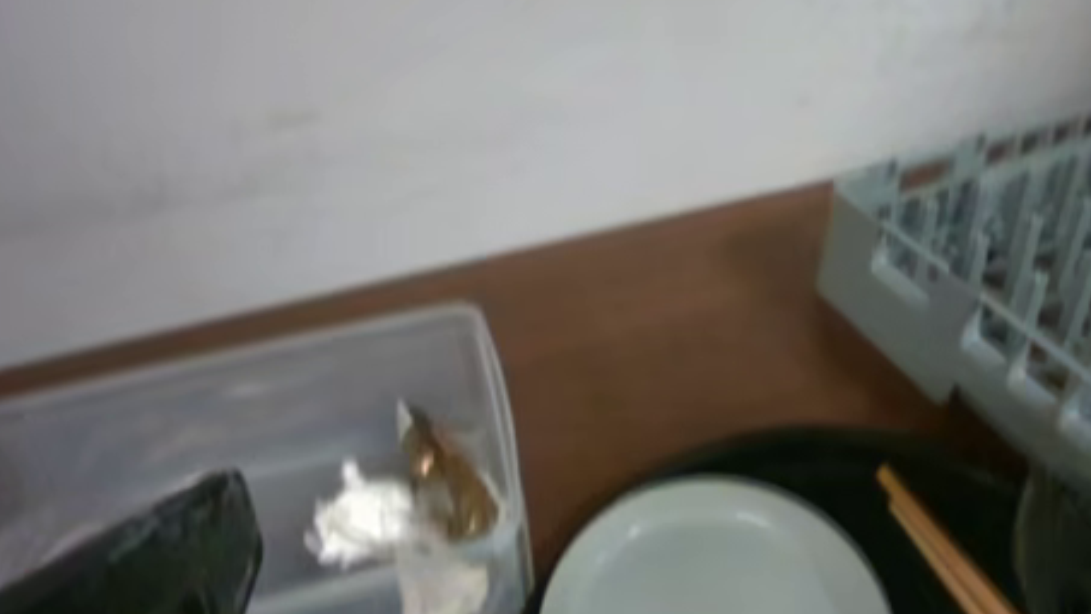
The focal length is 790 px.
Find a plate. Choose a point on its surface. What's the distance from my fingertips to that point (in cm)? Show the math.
Where the fingertips would meet: at (634, 510), depth ≈ 9.5 cm
Plate: at (714, 576), depth ≈ 45.2 cm
Forward = object depth − fingertip depth = 45.2 − 9.5 = 35.7 cm
Right of the fingertips ≈ 4.3 cm
Down from the fingertips ≈ 16.5 cm
Distance = √(forward² + right² + down²) = √(35.7² + 4.3² + 16.5²) = 39.6 cm
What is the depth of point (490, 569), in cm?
37.4
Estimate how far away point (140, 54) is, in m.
0.551
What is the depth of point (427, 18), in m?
0.604
